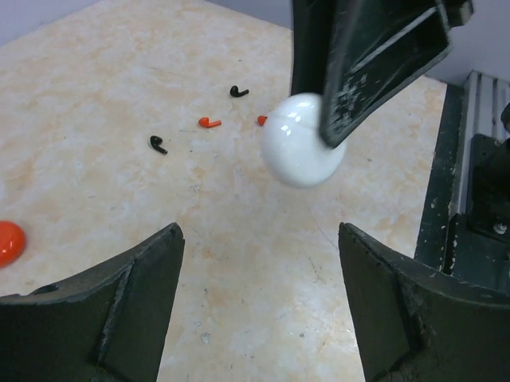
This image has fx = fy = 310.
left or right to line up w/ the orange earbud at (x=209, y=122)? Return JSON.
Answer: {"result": "left"}
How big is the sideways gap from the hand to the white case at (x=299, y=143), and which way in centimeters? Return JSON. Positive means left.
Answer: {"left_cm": -1.8}
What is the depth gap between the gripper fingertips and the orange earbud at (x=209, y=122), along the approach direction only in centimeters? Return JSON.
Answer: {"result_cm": 28.6}
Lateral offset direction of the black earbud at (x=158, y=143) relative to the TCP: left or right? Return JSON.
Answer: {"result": "left"}
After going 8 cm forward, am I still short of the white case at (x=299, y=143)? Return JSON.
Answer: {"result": false}
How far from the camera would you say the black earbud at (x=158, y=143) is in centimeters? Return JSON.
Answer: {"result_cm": 41.4}
